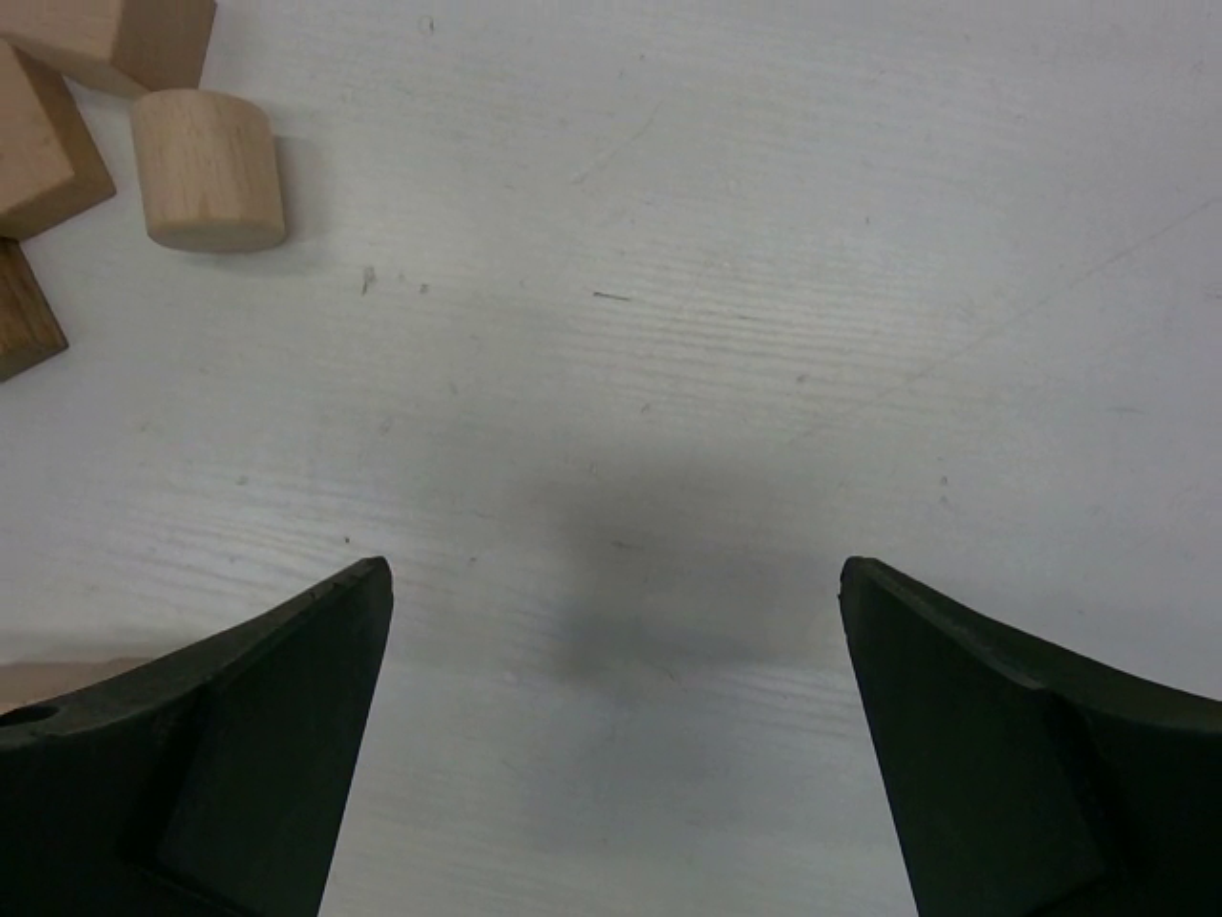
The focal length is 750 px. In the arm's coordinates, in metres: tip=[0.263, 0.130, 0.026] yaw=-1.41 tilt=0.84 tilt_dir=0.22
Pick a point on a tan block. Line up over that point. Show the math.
Tan block: at (128, 48)
Where the gripper would land: (631, 534)
Gap right in the picture: about -0.111 m
Gap up in the picture: about 0.112 m
Picture right, in the arm's axes = (cos(yaw), sin(yaw)) = (cos(-1.41), sin(-1.41)) = (0.160, -0.987)
Picture up, in the arm's axes = (-sin(yaw), cos(yaw)) = (0.987, 0.160)
Move = gap right * picture right + gap up * picture up = -0.111 * (0.160, -0.987) + 0.112 * (0.987, 0.160) = (0.093, 0.127) m
New position = tip + move = (0.263, 0.130) + (0.093, 0.127) = (0.356, 0.257) m
Distance to move = sqrt(0.093^2 + 0.127^2) = 0.157 m
Lined up before moving (within 0.02 m)? 0.157 >= 0.02, so no
